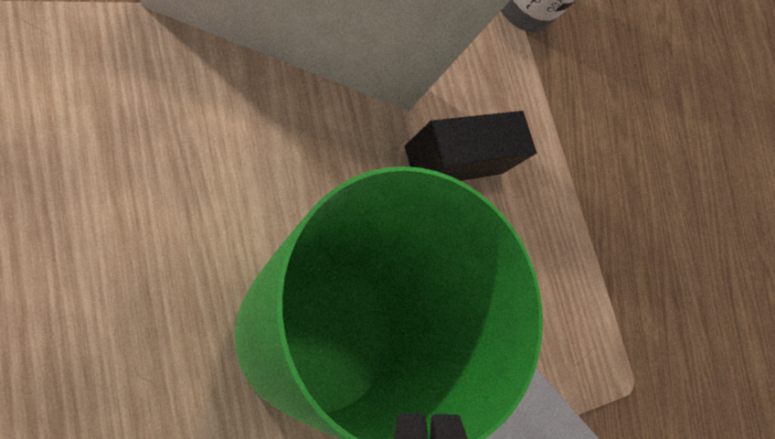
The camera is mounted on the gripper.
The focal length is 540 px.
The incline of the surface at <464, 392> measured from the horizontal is 90 deg.
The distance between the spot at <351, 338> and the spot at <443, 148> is 11.7 cm.
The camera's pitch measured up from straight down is 26 deg.
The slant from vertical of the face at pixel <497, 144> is 90 deg.
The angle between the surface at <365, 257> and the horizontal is 88 deg.
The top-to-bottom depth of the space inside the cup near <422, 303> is 13.3 cm.
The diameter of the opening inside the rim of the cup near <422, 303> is 8.8 cm.
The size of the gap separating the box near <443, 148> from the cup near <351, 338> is 6.3 cm.
